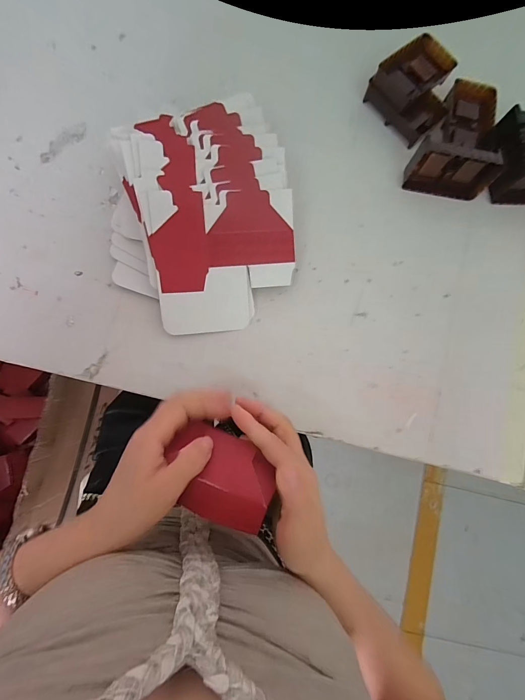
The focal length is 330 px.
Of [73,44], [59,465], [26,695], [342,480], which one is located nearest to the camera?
[26,695]

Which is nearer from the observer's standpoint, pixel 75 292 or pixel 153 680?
pixel 153 680

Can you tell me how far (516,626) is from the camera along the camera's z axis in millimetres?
1056

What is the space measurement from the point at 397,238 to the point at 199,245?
9.49 inches

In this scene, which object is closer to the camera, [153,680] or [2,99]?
[153,680]

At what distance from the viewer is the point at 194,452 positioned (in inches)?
10.09

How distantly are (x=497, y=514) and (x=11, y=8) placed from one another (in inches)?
63.42

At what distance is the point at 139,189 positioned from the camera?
32.7 centimetres

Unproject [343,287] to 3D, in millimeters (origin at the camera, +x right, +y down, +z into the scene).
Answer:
(96, -73, 385)

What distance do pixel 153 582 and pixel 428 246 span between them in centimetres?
43.8

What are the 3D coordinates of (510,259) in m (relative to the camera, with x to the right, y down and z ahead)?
(0.313, -0.114, 0.414)

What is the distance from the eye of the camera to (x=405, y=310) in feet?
1.27

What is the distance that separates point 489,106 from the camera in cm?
41.7

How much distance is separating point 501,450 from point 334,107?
0.47 m

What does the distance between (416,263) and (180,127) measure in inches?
12.07

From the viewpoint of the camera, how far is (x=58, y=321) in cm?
35.5

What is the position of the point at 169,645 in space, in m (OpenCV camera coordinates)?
(-0.051, 0.163, 0.180)

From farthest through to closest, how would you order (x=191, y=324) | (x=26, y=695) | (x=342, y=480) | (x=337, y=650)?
(x=342, y=480) → (x=191, y=324) → (x=337, y=650) → (x=26, y=695)

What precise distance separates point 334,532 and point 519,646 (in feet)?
2.34

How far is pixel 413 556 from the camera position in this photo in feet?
3.45

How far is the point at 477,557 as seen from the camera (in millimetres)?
1081

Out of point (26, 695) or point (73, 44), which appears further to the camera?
point (73, 44)

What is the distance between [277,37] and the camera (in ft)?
1.36
